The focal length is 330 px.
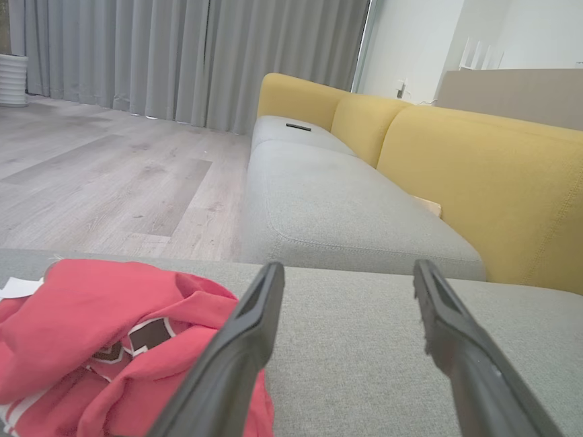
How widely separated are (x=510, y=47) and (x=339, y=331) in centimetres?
201.3

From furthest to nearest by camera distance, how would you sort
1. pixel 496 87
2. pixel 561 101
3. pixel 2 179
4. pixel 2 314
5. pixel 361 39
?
pixel 361 39, pixel 2 179, pixel 496 87, pixel 561 101, pixel 2 314

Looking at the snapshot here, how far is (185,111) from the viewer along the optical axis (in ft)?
11.733

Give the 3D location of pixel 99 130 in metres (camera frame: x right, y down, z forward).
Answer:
(-1.353, -0.622, 2.609)

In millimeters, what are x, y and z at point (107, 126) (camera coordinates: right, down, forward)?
(-1365, -683, 2736)

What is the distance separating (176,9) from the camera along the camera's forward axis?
3.248 m

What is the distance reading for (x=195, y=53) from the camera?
133.66 inches

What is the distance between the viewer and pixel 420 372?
0.287 m

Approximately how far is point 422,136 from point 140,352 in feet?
4.270

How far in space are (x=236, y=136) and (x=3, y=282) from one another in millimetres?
3303

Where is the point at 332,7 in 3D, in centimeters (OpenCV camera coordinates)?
(41.1, -209.4, 334.0)

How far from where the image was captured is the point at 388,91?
2.546m

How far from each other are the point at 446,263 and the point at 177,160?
76.44 inches

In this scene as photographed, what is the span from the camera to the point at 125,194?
156.8 centimetres

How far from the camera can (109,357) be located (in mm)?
223

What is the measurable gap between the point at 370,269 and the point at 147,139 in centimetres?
237.7

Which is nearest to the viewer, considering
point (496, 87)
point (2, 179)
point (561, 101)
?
point (561, 101)

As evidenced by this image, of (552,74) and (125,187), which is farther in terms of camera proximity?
(125,187)

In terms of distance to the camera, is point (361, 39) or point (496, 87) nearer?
point (496, 87)

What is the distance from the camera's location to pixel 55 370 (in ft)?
0.629

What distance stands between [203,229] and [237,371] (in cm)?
135.2

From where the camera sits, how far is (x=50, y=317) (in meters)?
0.205

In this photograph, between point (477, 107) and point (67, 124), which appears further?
point (67, 124)
